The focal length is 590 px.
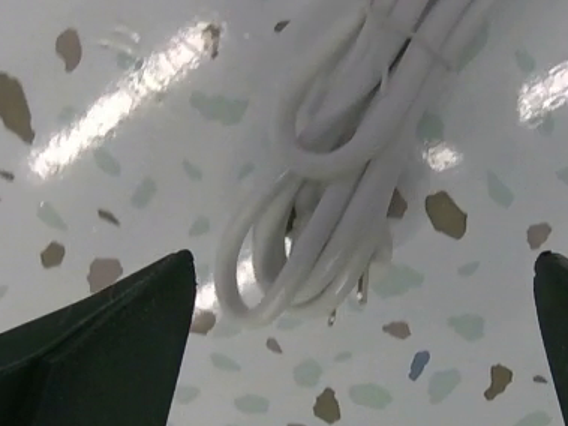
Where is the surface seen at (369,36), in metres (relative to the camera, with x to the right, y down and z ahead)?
(0.023, -0.047, 0.156)

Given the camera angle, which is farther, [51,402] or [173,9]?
[173,9]

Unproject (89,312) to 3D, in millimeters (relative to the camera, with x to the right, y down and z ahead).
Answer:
(-34, 17, 109)

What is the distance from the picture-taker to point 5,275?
9.95 inches

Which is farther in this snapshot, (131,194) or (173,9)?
(131,194)

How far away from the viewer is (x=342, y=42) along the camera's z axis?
183 mm

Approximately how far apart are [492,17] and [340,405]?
170mm

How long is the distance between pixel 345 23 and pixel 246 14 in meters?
0.031

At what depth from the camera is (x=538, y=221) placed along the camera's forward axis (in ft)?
0.655

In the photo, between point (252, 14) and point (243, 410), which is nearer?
point (252, 14)

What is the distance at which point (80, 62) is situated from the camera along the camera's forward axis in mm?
204

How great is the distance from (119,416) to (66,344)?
2.4cm

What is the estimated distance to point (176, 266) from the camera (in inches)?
5.58

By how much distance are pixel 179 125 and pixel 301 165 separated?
0.210 ft

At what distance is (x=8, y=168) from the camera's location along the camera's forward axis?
0.229 meters

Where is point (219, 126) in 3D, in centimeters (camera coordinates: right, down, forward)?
(-2.1, -3.0, 20.6)

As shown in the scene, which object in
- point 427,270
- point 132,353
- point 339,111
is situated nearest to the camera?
point 132,353

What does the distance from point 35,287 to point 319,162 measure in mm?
150

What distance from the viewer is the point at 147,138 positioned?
21.3 cm

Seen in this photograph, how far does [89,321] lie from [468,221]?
0.462 ft

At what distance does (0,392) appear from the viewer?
0.079 m

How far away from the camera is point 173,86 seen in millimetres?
202

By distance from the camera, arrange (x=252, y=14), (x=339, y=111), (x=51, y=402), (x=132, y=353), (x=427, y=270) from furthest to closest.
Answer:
1. (x=427, y=270)
2. (x=252, y=14)
3. (x=339, y=111)
4. (x=132, y=353)
5. (x=51, y=402)
